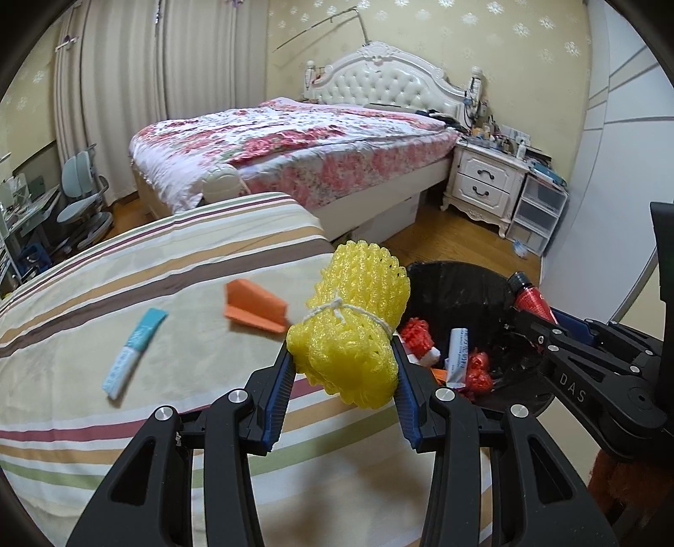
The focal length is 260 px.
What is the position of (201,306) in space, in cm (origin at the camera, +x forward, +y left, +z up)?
(20.1, 12.1, -2.0)

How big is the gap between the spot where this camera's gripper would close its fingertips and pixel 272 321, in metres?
0.076

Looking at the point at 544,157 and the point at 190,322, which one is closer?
the point at 190,322

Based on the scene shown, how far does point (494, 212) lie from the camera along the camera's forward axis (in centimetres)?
150.3

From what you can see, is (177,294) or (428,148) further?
(428,148)

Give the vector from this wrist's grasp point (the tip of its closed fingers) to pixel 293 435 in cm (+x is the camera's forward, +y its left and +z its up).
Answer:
(0.1, 2.7, -5.5)

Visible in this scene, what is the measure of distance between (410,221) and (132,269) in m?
1.539

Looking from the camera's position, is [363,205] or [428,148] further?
[428,148]

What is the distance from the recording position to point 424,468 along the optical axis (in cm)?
11.8

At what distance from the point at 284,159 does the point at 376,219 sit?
0.687 metres

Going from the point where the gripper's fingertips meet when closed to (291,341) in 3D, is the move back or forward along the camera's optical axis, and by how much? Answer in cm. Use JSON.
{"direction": "back", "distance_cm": 2.7}

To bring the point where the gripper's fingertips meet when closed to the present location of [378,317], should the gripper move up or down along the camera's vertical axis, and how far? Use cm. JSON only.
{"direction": "up", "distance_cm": 2.0}

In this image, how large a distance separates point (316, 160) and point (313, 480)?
2.492 feet

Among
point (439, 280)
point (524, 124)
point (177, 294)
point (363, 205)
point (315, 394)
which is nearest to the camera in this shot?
point (315, 394)

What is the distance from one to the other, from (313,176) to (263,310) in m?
0.636

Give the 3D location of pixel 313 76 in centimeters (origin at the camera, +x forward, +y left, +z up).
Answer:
(217.9, 30.0, 230.1)

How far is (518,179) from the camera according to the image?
1277 mm

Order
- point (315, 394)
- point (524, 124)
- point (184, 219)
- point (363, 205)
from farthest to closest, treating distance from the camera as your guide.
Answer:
point (524, 124)
point (363, 205)
point (184, 219)
point (315, 394)

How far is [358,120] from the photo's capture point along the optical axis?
45.77 inches

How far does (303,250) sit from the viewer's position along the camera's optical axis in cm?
26.8

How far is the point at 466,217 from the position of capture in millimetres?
1736

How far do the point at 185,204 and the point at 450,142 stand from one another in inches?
61.41

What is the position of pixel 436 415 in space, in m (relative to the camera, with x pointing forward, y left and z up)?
(0.071, -0.030, -0.042)

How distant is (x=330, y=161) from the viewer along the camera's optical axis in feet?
2.450

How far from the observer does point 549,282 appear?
1014 mm

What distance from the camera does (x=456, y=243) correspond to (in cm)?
146.0

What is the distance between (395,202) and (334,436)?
1238 millimetres
